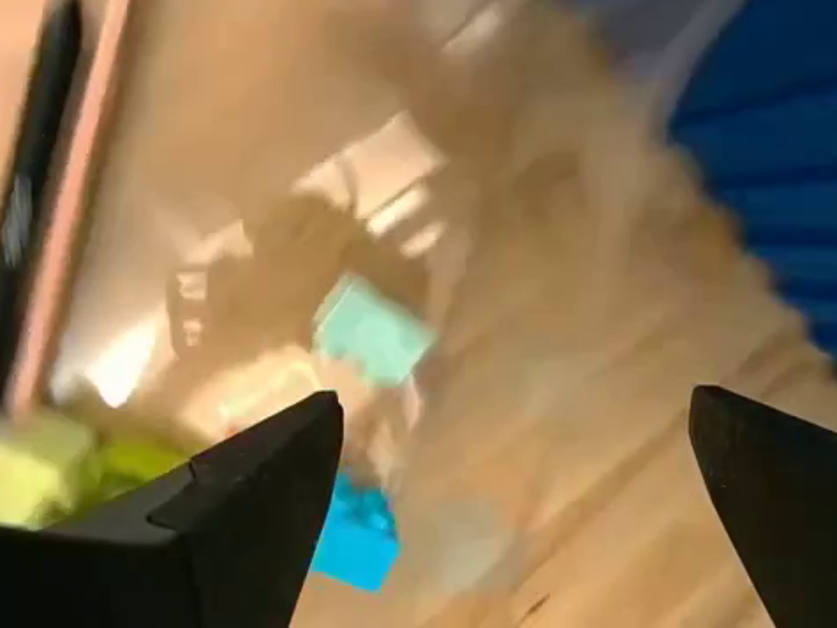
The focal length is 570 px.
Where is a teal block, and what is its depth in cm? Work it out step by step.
Position in the image: (374, 328)
Opposite edges: (323, 303), (416, 363)
Size in pixels = √((416 − 323)² + (363 − 303)²) = 111 px
Real size ≈ 4.2 cm
Distance = focal length × real size / size in pixels = 570 × 4.2 / 111 = 21.6 cm
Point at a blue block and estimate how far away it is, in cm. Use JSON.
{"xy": [356, 531], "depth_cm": 20.5}
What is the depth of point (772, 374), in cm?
27.6
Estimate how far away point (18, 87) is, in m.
0.173
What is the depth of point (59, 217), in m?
0.180
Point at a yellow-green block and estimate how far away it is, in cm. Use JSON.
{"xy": [51, 470], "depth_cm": 18.3}
